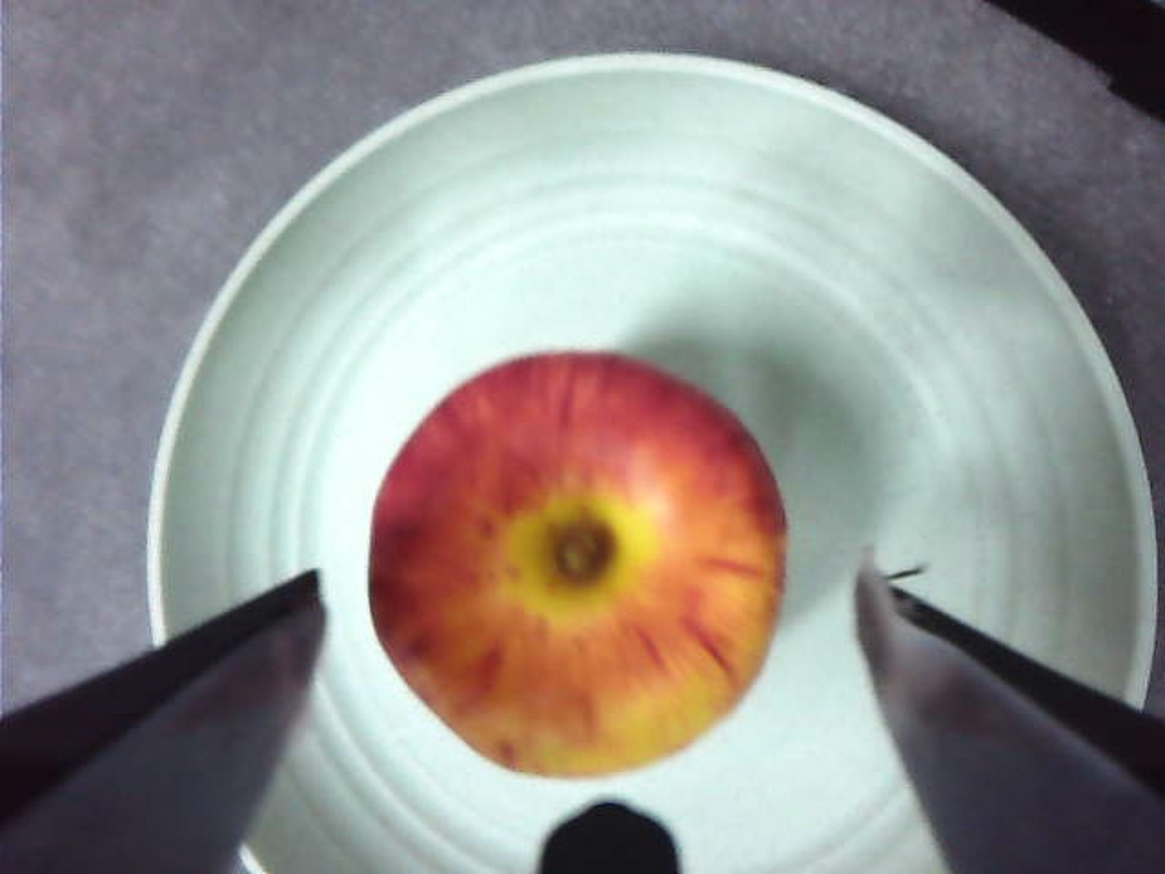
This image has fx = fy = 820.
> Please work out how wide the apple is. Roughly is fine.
Around 63 mm, I'd say.
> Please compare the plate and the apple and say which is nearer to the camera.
That's the apple.
